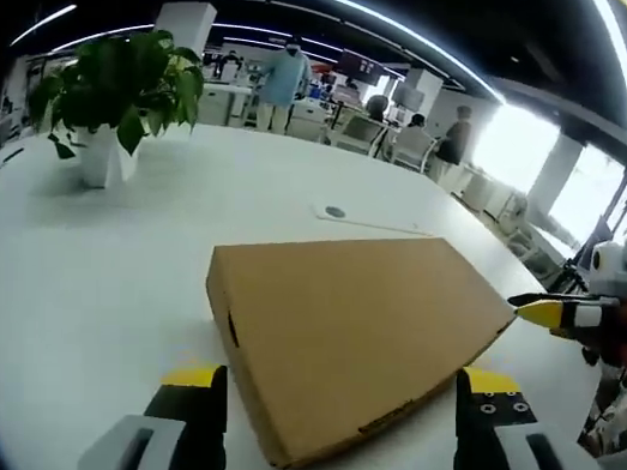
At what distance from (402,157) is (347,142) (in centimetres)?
102.2

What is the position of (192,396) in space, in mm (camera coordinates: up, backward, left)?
(-59, -73, 48)

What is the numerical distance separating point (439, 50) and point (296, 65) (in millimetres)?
2727

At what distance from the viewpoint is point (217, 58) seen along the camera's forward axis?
14.605 ft

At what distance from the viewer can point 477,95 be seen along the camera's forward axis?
13.159ft

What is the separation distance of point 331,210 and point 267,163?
0.790 feet

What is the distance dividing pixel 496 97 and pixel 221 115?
484.1 centimetres

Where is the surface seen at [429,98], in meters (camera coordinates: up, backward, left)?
(3.128, -4.651, -2.491)

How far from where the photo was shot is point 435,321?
7.10 inches

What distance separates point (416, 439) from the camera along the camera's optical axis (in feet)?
0.54

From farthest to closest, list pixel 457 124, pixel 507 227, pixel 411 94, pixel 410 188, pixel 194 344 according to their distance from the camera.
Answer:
pixel 507 227 → pixel 411 94 → pixel 457 124 → pixel 410 188 → pixel 194 344

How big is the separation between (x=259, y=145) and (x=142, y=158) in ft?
1.22

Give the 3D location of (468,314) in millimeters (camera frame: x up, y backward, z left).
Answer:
(-75, -198, -145)

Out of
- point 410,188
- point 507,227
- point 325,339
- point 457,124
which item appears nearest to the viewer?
point 325,339

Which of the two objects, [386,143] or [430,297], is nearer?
[430,297]

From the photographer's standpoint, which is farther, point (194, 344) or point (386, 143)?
point (386, 143)

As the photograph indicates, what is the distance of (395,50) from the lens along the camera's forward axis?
165.74 inches

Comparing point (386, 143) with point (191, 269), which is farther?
point (386, 143)

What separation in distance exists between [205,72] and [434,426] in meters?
5.75

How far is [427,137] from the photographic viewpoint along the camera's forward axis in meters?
2.79

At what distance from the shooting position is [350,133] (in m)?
2.33

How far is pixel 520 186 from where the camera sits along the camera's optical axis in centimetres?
333.1

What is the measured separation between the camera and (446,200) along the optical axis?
89.5 cm
